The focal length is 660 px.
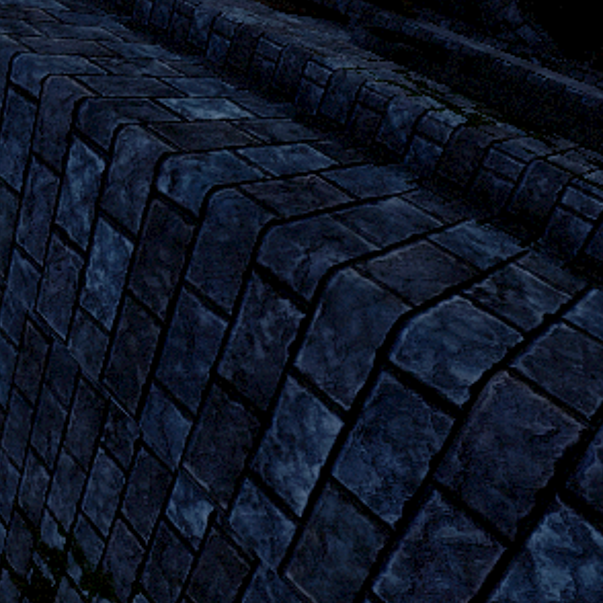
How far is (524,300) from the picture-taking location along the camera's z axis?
1.64 metres

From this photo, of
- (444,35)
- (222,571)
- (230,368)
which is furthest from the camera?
(444,35)

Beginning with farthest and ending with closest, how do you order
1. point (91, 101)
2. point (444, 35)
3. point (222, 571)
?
point (444, 35) > point (222, 571) > point (91, 101)

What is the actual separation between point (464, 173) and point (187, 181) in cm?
191

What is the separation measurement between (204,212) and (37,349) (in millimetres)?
1502

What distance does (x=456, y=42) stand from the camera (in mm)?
6795

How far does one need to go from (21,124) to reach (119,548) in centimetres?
167

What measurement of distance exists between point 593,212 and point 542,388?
1831mm

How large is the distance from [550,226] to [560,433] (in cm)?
196

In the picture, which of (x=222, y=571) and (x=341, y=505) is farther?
(x=222, y=571)

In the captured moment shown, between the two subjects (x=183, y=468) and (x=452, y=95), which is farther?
(x=452, y=95)

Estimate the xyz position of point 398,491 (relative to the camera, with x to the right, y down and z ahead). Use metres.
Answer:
(0.19, 0.37, 1.46)

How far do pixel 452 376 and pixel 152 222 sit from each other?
86 cm

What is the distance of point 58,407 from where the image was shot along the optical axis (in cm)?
274

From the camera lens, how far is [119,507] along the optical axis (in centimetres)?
262

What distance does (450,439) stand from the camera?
1359 mm

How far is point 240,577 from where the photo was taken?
7.50ft

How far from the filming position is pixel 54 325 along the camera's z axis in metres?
2.10

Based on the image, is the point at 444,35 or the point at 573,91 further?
the point at 444,35

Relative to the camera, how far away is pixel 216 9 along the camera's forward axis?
12.5 ft

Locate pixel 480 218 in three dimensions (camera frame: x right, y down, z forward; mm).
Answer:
(793, -392, 2993)

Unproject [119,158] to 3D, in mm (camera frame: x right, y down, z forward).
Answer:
(-502, -396, 1732)

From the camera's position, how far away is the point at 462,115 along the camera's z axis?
3.36 meters
